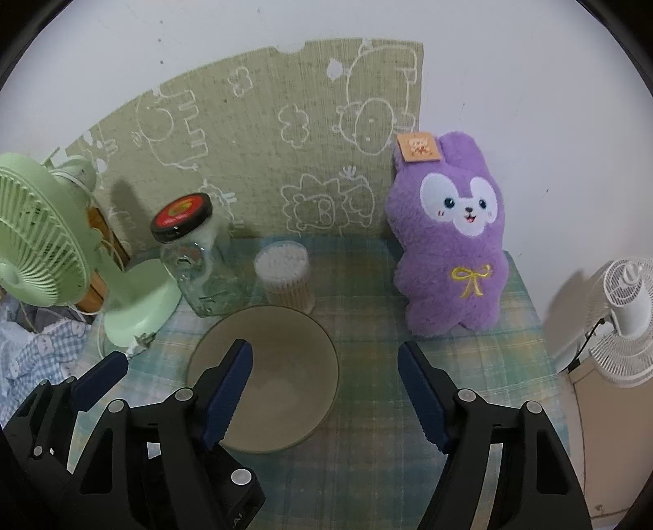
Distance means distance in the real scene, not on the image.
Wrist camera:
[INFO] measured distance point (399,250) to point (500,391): 22.4 cm
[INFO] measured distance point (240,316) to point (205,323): 11.3 cm
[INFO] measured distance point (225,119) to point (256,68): 7.5 cm
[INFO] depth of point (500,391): 19.5 cm
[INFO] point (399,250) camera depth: 33.4 cm
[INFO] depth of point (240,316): 21.2 cm
